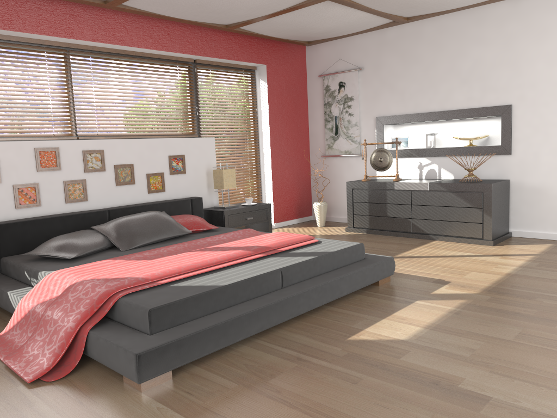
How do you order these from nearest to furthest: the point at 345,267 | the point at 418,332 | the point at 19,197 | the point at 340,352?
the point at 340,352, the point at 418,332, the point at 345,267, the point at 19,197

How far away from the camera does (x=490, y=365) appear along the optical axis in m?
2.22

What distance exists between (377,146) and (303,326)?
3.73m

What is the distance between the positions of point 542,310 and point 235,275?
72.8 inches

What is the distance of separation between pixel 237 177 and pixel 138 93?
164cm

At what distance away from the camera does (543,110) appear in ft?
15.6

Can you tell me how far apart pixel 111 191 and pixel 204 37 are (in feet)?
6.79

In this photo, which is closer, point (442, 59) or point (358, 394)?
point (358, 394)

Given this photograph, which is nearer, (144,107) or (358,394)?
(358,394)

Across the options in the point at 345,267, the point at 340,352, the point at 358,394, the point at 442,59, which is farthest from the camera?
the point at 442,59

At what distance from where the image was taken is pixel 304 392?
205 cm

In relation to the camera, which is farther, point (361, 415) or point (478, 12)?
point (478, 12)

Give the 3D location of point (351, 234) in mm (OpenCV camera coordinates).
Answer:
(860, 297, 5669)

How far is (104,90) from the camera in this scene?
15.6 ft

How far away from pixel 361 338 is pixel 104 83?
3.64 m

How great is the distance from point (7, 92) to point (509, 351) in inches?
169

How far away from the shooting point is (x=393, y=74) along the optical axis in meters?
5.81

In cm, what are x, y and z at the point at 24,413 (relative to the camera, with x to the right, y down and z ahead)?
(-105, 85, 199)

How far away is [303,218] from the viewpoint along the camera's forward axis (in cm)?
677

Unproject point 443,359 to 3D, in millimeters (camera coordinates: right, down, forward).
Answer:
(788, 718, 2302)

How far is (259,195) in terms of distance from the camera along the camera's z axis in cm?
641

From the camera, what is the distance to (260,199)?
6412 millimetres

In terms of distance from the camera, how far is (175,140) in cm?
507
